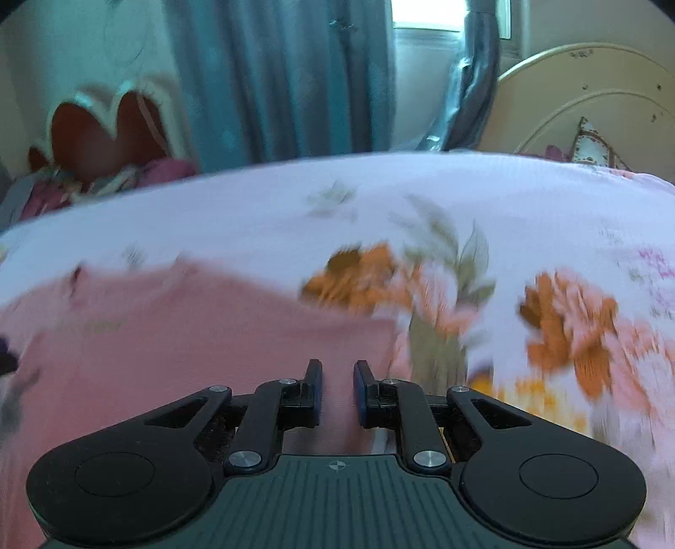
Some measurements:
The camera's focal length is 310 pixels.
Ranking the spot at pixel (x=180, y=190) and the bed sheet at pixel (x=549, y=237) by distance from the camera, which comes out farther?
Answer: the spot at pixel (x=180, y=190)
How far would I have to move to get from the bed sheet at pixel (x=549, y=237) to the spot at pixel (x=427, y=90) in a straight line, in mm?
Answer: 973 mm
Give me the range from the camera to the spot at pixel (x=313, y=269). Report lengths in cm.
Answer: 24.3 cm
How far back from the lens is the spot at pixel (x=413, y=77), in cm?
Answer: 89.8 cm
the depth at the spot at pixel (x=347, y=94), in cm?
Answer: 91.2 cm
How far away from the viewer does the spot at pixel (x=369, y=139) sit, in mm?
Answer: 1020 mm
